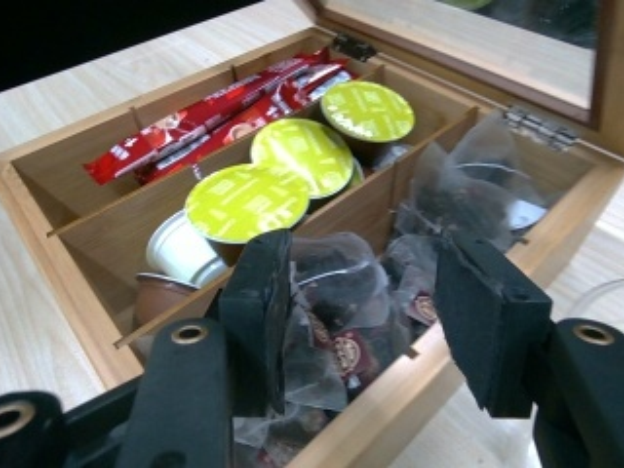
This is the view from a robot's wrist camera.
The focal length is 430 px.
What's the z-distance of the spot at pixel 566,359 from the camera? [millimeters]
61 mm.
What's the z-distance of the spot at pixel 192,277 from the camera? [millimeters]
201 mm.
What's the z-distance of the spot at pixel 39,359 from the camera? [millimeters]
227 mm.
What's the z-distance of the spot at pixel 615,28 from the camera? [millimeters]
121 mm.
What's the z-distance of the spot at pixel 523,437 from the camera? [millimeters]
188 mm.
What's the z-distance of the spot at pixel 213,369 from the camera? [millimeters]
61 mm.
